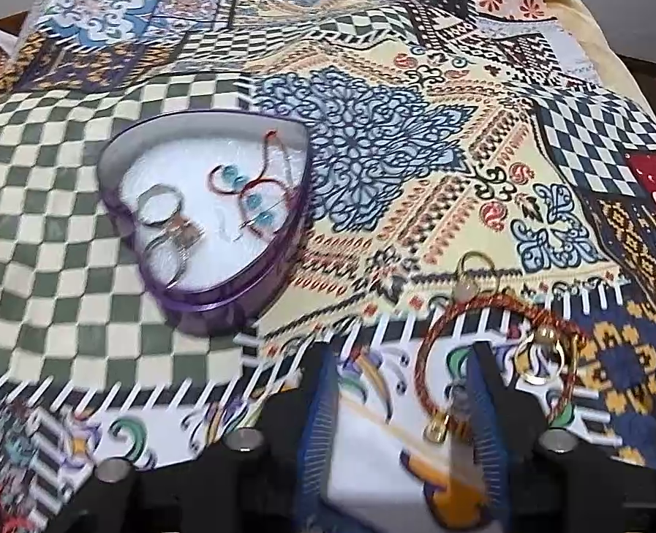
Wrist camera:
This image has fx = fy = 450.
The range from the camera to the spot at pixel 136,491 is 72mm.
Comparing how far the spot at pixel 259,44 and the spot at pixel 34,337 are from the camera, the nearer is the spot at pixel 34,337.
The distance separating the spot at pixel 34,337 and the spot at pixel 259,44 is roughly 285mm.
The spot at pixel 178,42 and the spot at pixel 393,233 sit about 302mm from each other.
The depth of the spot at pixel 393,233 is 181mm.
